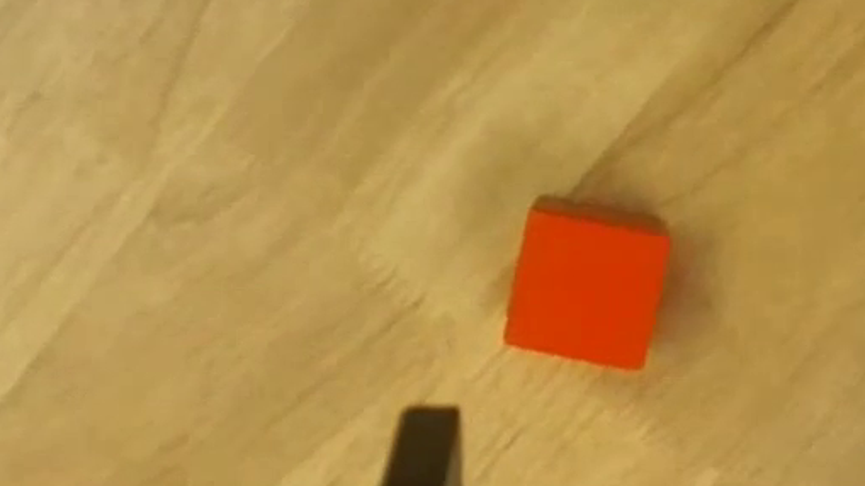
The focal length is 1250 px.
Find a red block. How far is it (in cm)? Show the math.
Location: (587, 286)
Edge pixels: (572, 359), (605, 204)
Span in pixels = √((605 - 572)² + (359 - 204)²) = 158 px
True span ≈ 3.6 cm
Distance = focal length × true span / span in pixels = 1250 × 3.6 / 158 = 28.5 cm
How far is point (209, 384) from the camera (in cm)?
31.8
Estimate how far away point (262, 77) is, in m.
0.303
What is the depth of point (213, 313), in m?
0.314
